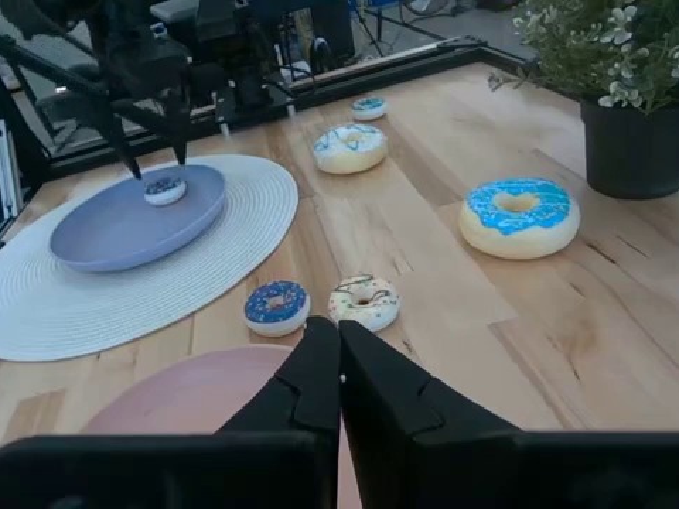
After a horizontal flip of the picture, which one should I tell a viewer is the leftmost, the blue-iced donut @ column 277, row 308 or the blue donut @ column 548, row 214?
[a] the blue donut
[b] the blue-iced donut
[a]
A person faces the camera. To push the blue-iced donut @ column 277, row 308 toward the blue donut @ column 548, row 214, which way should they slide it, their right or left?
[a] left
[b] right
[a]
